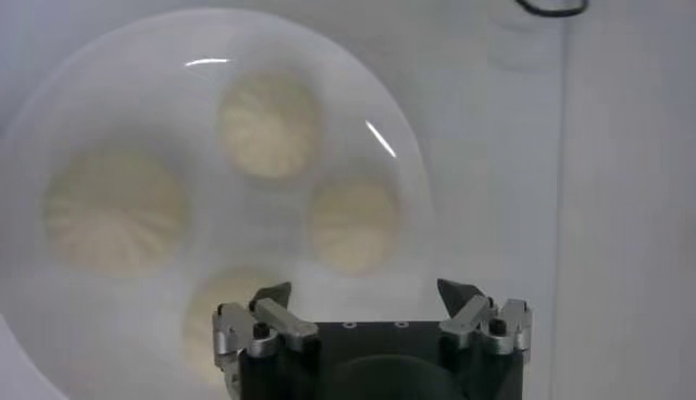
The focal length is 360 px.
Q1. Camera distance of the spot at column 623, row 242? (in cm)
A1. 48.3 centimeters

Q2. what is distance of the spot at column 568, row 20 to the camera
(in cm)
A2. 44.5 centimeters

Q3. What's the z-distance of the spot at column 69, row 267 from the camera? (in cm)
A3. 23.7 centimeters

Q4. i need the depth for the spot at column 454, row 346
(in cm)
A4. 15.3 centimeters

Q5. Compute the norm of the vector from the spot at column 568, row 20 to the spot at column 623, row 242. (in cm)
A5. 30.0 centimeters

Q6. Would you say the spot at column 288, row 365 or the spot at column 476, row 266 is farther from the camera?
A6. the spot at column 476, row 266

